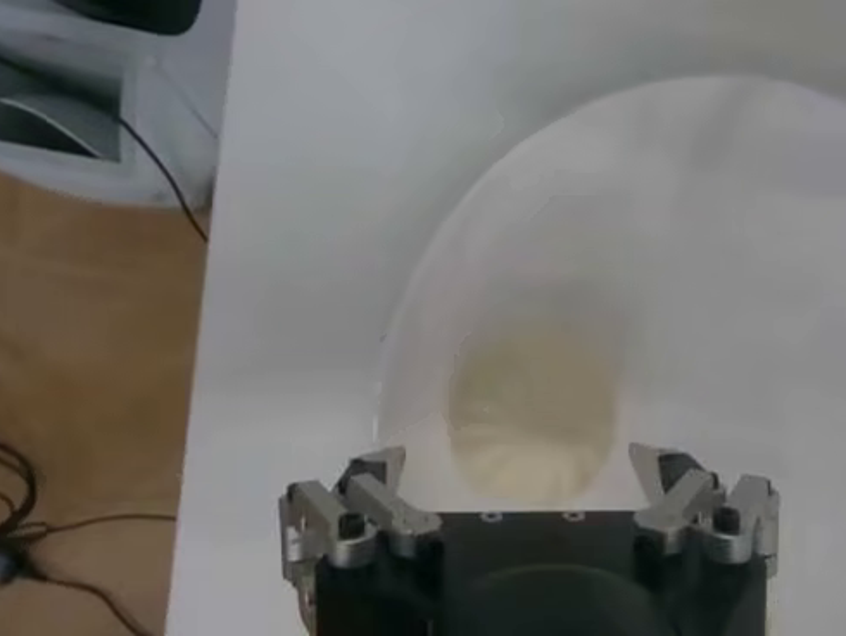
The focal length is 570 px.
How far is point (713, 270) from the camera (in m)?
0.273
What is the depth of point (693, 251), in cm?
27.1
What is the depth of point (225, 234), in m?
0.260
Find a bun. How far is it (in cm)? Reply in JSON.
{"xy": [527, 407], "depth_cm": 26.8}
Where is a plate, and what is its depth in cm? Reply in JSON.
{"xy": [798, 260], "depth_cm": 27.6}
